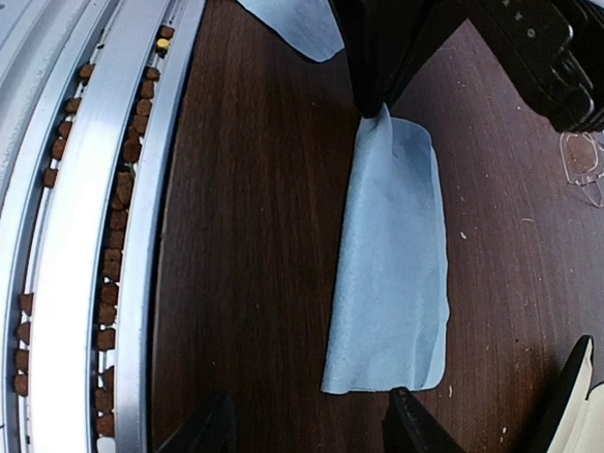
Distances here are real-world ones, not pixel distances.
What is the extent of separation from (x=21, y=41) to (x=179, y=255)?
0.402 ft

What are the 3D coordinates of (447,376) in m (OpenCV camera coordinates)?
(0.071, 0.074, 0.152)

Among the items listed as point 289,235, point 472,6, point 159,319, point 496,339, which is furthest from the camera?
point 496,339

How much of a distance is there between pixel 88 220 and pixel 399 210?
0.135m

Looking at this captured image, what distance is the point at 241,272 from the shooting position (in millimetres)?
125

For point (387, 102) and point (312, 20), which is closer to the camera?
point (387, 102)

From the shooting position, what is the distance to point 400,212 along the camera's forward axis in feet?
0.544

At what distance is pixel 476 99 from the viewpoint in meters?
0.242

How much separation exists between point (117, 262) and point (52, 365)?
0.043 metres

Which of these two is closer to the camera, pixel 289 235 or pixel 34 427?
pixel 34 427

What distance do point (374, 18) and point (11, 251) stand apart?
0.496ft

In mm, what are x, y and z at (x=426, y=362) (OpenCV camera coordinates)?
(57, 63, 147)

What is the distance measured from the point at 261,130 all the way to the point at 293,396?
108mm

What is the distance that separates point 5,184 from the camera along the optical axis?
3.65 inches

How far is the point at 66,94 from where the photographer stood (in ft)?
0.374

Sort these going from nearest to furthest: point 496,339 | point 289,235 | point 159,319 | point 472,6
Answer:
1. point 472,6
2. point 159,319
3. point 289,235
4. point 496,339

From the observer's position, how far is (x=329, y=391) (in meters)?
0.124

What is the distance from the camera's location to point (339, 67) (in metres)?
0.181

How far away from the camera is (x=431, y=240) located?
0.170m

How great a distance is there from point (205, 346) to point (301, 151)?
0.297 ft

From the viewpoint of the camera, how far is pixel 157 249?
0.115 metres

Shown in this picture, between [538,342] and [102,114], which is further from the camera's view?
[538,342]

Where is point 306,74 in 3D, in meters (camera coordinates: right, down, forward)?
(0.002, -0.077, 0.168)
